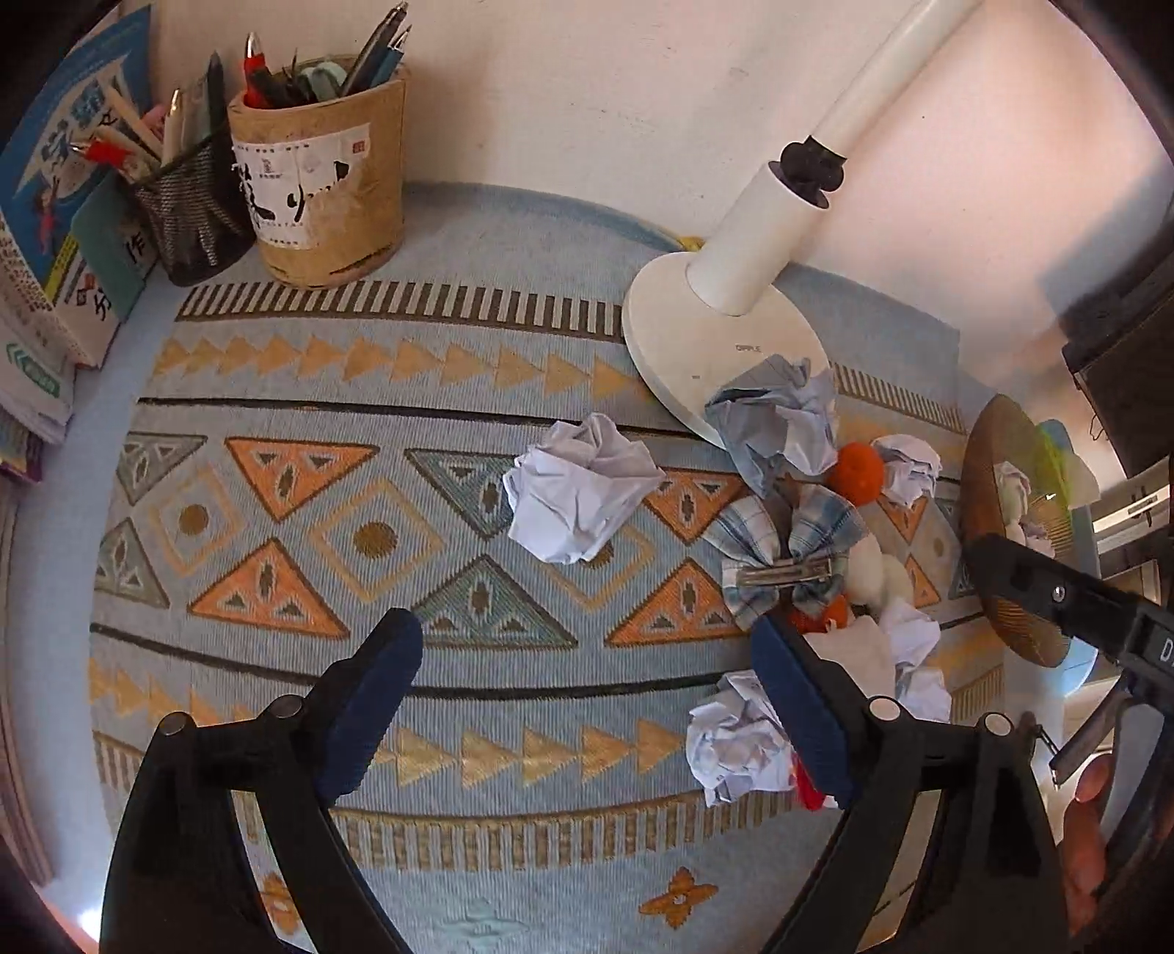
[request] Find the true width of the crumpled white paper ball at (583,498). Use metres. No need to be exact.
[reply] Something like 0.06 metres.
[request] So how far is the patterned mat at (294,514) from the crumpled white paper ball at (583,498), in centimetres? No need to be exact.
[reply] About 13 centimetres apart.
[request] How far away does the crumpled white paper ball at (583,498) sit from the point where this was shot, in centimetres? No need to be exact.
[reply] The crumpled white paper ball at (583,498) sits about 17 centimetres away.
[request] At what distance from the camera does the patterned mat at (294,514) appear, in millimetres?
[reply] The patterned mat at (294,514) sits about 177 millimetres away.
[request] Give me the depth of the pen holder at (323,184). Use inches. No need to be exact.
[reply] The camera is 6 inches from the pen holder at (323,184).
